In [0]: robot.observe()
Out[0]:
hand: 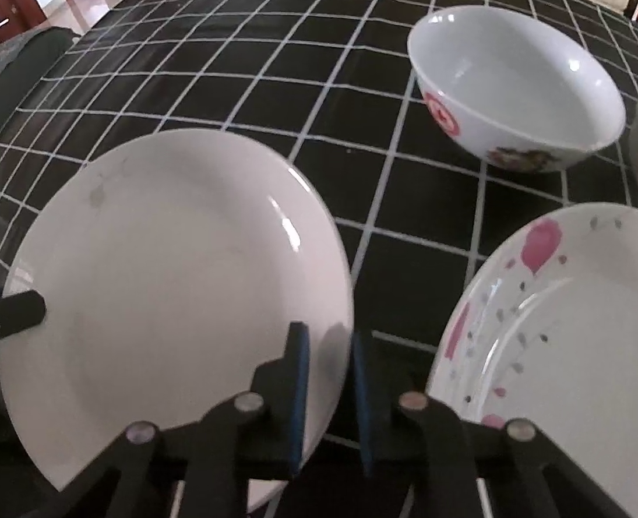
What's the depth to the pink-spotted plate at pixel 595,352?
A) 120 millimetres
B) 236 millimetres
A
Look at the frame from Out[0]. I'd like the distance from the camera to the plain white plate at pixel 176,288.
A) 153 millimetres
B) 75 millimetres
A
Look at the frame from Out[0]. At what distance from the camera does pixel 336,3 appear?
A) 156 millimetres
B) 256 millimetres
B
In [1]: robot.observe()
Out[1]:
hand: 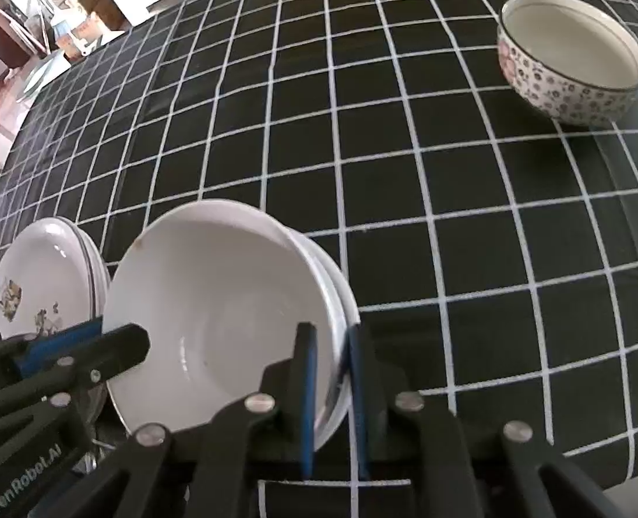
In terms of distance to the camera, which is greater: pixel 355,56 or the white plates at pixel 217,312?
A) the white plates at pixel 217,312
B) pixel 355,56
B
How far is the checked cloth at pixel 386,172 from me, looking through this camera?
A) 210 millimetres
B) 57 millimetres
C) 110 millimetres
A
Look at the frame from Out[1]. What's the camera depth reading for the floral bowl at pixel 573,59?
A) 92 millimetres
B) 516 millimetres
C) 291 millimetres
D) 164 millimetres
D
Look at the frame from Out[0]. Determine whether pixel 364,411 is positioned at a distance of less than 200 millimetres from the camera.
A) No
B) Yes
B
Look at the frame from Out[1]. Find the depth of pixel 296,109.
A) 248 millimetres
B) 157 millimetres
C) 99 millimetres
A
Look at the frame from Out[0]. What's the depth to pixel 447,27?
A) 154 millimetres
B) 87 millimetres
A
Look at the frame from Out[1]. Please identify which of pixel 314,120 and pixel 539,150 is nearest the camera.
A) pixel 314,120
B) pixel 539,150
B
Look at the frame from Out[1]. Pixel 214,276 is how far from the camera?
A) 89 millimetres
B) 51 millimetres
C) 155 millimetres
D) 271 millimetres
C
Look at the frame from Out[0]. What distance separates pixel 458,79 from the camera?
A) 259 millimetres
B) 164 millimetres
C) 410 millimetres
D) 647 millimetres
B
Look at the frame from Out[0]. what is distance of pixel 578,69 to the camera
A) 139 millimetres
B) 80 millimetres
A
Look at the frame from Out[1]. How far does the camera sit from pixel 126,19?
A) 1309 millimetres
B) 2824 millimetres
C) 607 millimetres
A
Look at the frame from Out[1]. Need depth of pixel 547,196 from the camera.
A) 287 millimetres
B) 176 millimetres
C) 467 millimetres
B
